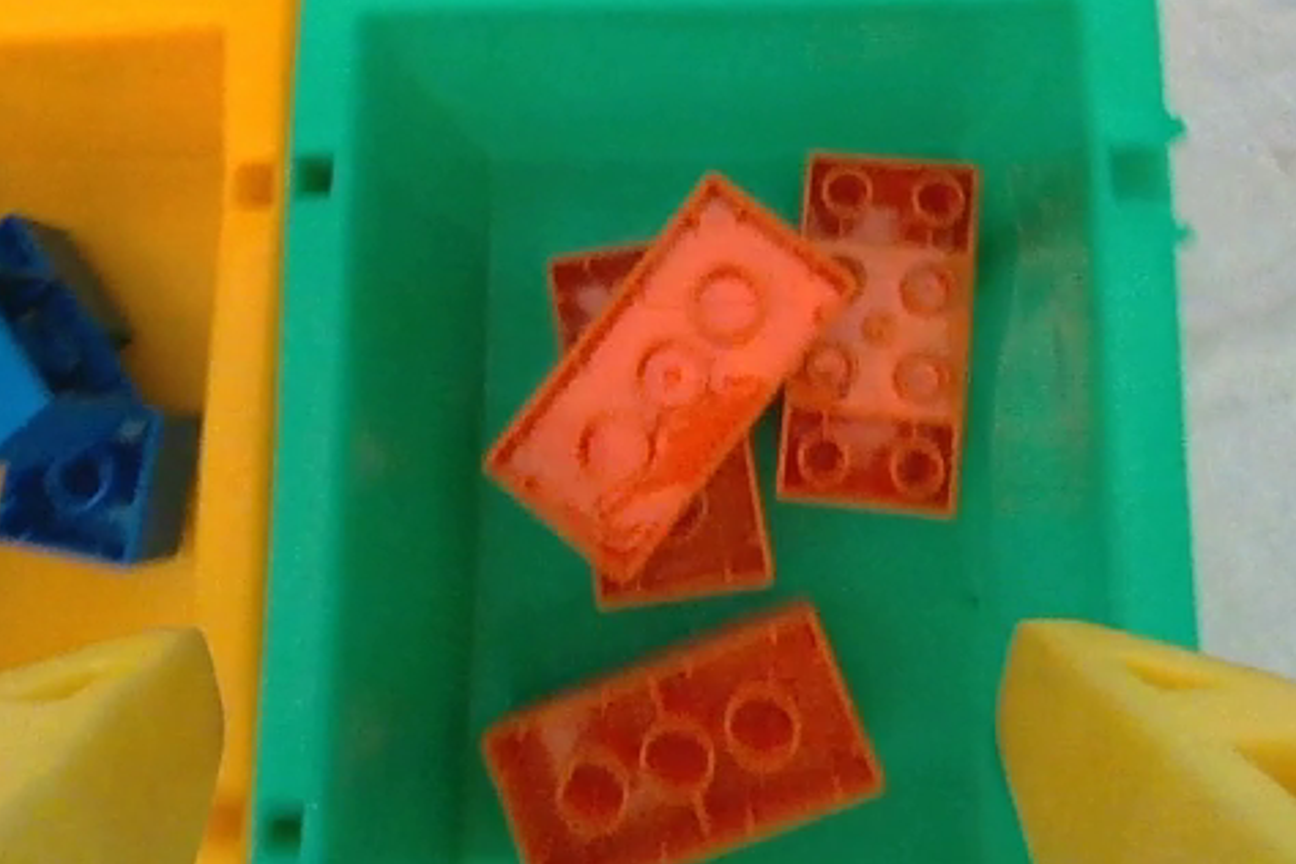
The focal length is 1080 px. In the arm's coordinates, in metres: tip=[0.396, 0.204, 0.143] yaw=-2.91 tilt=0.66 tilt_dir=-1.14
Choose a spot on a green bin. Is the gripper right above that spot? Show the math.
Green bin: pixel (343, 438)
Spot straight below the gripper: (690, 581)
Error right in the image ≈ -0.044 m
Error up in the image ≈ 0.023 m
Image right, in the arm's axes = (cos(yaw), sin(yaw)) = (cos(-2.91), sin(-2.91)) = (-0.973, -0.230)
Image up, in the arm's axes = (-sin(yaw), cos(yaw)) = (0.230, -0.973)
Move = error right × image right + error up × image up = -0.044 × (-0.973, -0.230) + 0.023 × (0.230, -0.973) = (0.048, -0.012) m
Target = tip + move = (0.396, 0.204) + (0.048, -0.012) = (0.444, 0.192) m
Distance to move = √(0.048² + (-0.012)²) = 0.049 m
Lined up (within 0.02 m)? 0.049 ≥ 0.02, so no
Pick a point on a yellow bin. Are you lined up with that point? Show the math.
Yellow bin: pixel (1, 56)
Spot straight below the gripper: (690, 581)
Error right in the image ≈ -0.107 m
Error up in the image ≈ 0.086 m
Image right, in the arm's axes = (cos(yaw), sin(yaw)) = (cos(-2.91), sin(-2.91)) = (-0.973, -0.230)
Image up, in the arm's axes = (-sin(yaw), cos(yaw)) = (0.230, -0.973)
Move = error right × image right + error up × image up = -0.107 × (-0.973, -0.230) + 0.086 × (0.230, -0.973) = (0.124, -0.059) m
Target = tip + move = (0.396, 0.204) + (0.124, -0.059) = (0.520, 0.145) m
Distance to move = √(0.124² + (-0.059)²) = 0.137 m
Lined up (within 0.02 m)? 0.137 ≥ 0.02, so no
